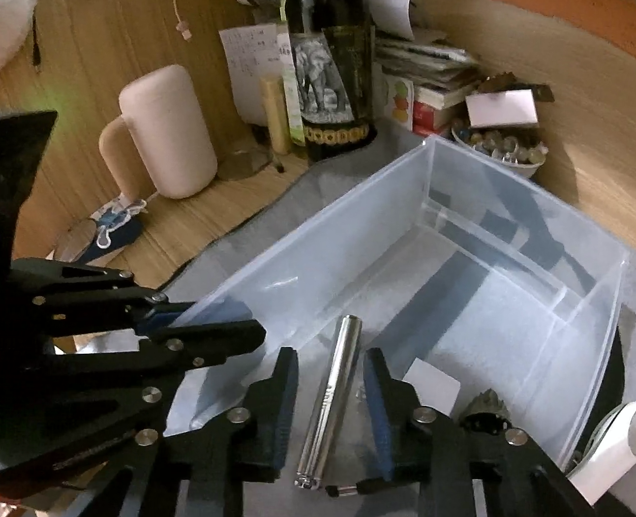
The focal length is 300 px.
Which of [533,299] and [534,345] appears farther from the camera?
[533,299]

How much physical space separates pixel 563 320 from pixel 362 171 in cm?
22.1

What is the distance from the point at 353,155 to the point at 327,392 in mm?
211

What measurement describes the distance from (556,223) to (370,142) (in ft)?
0.604

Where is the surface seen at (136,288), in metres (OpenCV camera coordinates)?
(-0.089, 0.013, 0.129)

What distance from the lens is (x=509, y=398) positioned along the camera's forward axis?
0.143 m

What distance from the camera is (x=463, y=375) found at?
0.159 metres

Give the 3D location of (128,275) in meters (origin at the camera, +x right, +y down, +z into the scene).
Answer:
(-0.099, 0.007, 0.136)

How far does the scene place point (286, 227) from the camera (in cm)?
26.2

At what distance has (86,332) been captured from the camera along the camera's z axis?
10.8 cm

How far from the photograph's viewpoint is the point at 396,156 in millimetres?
295

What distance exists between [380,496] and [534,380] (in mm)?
120

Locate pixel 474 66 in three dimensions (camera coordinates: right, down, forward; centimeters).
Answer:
(15.0, -19.4, 22.6)

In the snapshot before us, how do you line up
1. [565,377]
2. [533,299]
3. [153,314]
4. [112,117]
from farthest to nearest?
[112,117] → [533,299] → [565,377] → [153,314]

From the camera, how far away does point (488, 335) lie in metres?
0.172

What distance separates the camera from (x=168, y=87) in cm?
24.0

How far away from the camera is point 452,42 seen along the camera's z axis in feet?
0.880

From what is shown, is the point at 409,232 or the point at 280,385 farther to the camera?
the point at 409,232

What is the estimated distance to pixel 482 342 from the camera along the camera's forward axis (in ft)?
0.558

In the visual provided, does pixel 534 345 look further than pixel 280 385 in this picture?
Yes

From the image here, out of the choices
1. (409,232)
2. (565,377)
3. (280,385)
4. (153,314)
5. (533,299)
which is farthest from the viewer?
(409,232)

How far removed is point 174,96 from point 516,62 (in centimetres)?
36.5
